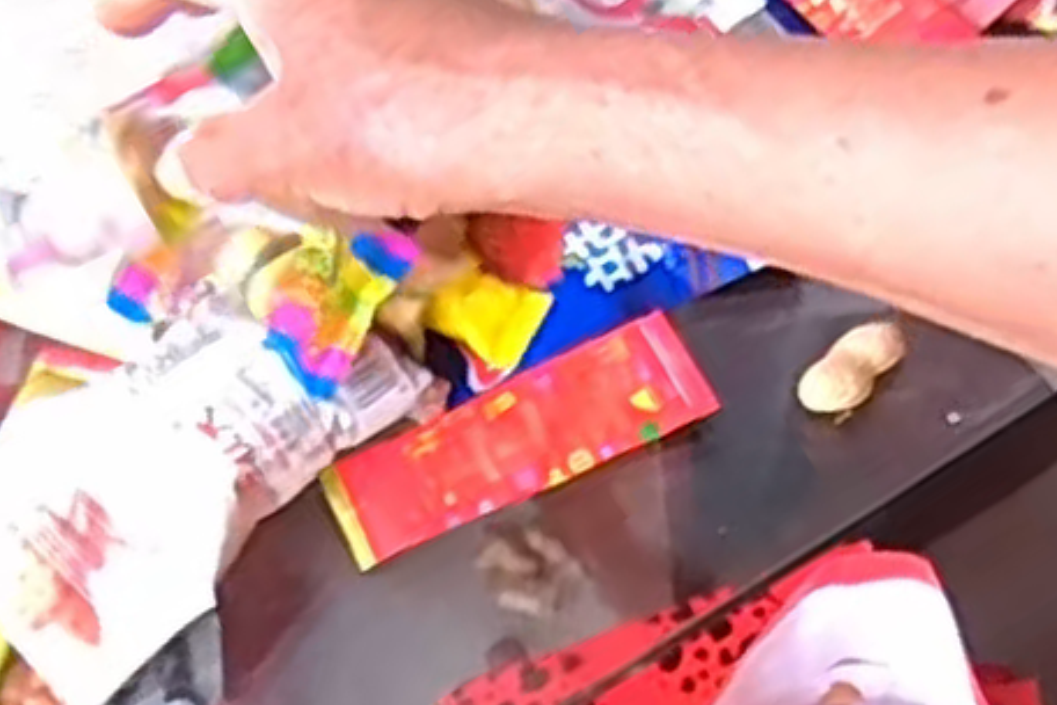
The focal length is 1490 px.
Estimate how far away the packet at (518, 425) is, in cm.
41.8
